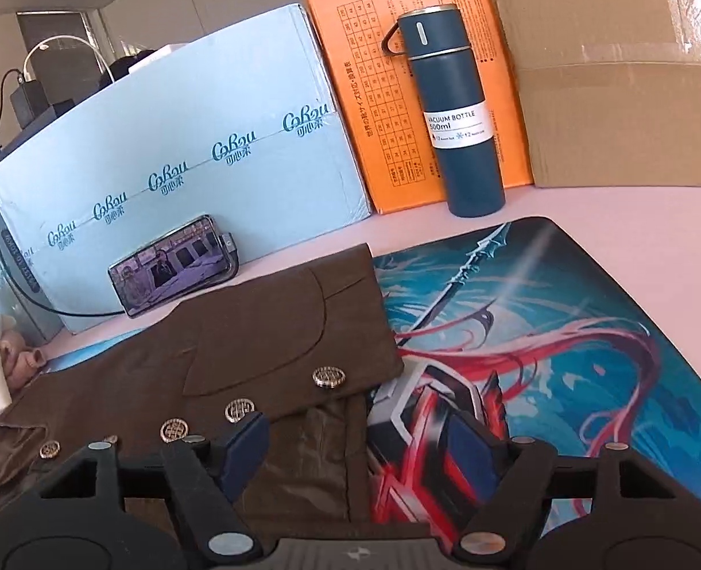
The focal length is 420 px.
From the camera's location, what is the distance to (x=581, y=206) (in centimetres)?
38.8

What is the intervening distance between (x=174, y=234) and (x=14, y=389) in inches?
12.23

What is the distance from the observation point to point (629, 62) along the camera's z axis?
1.051 ft

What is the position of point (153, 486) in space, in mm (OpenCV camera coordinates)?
(-45, 45, 82)

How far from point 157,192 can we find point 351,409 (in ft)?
1.22

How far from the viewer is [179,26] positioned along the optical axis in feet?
10.97

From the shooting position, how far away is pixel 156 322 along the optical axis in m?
0.43

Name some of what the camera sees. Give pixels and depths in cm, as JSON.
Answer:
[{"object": "orange box", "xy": [365, 84], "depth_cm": 44.5}, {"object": "mat", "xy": [572, 349], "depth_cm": 23.2}, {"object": "cardboard box", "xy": [669, 67], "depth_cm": 30.0}, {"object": "dark blue vacuum bottle", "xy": [451, 119], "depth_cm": 38.8}]

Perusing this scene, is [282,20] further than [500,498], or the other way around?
[282,20]

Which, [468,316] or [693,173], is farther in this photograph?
[693,173]

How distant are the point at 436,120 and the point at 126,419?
1.273 ft

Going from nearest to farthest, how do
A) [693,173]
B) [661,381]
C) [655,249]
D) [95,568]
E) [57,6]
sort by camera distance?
[95,568]
[661,381]
[655,249]
[693,173]
[57,6]

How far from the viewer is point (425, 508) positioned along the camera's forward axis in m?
0.18

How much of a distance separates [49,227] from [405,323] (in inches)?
18.74

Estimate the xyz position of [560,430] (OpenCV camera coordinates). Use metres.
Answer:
(0.106, 0.071, 0.187)

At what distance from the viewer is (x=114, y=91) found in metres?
0.41

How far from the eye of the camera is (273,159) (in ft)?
1.55

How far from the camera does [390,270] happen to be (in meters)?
0.39
